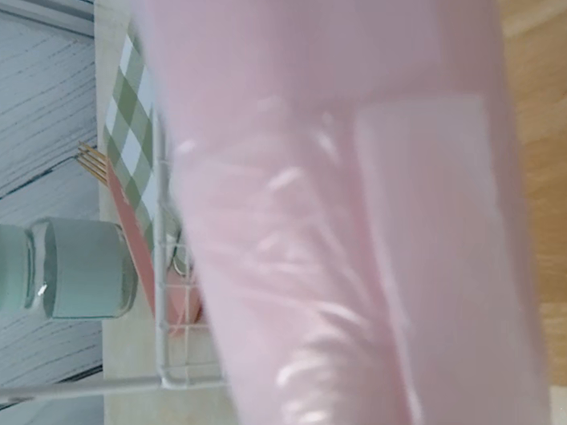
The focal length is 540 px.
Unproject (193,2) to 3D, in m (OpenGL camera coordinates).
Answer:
(-0.007, 0.018, -0.060)

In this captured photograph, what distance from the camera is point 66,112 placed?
0.69m

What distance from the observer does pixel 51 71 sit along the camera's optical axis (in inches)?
27.36

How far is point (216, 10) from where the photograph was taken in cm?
5.8

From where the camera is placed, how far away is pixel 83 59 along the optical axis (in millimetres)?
709

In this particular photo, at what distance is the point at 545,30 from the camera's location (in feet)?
0.48

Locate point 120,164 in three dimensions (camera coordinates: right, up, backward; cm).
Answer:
(-11.5, 3.0, -48.7)

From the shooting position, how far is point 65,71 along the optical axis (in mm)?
700

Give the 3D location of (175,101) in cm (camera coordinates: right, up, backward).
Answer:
(-1.0, 1.0, -6.4)

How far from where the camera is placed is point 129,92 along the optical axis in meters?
0.47

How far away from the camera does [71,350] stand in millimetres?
660

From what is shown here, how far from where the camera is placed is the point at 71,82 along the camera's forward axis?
700 millimetres
